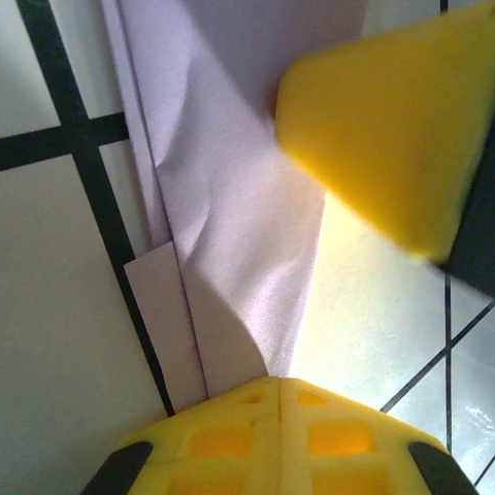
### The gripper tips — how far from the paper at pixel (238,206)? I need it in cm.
4.6 cm

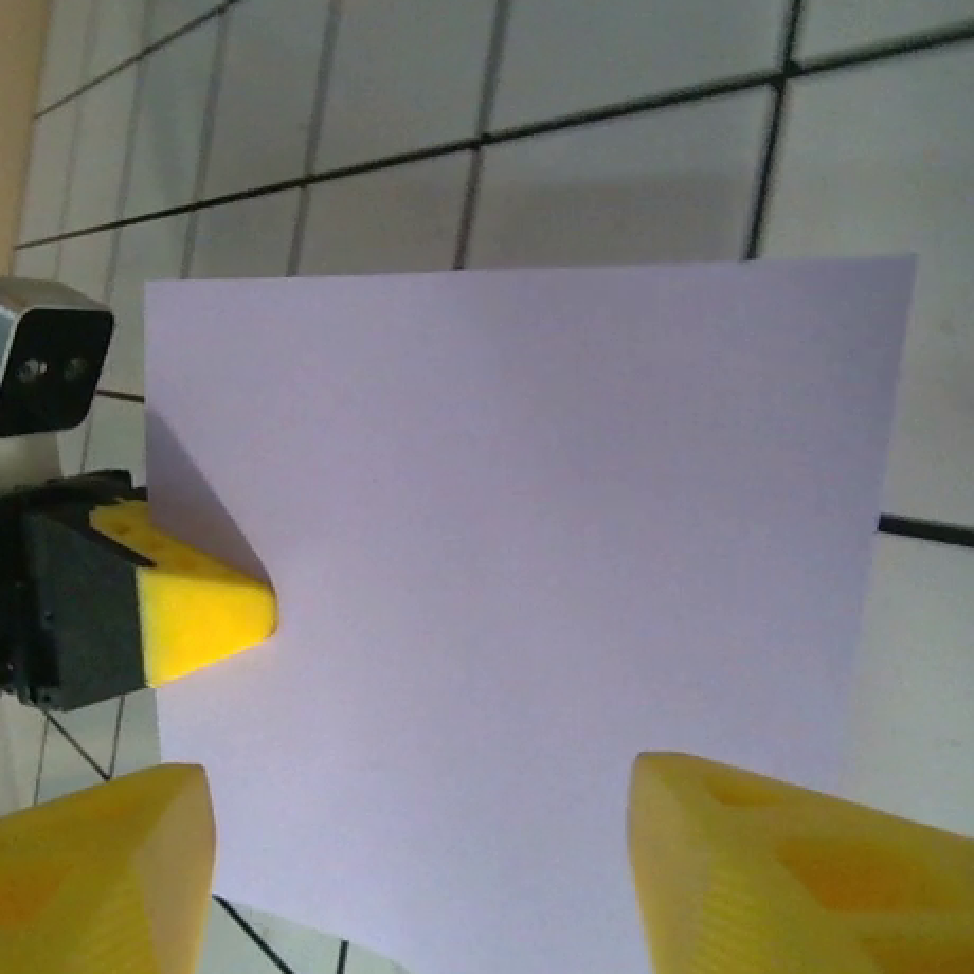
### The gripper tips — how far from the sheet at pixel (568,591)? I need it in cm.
12.1 cm

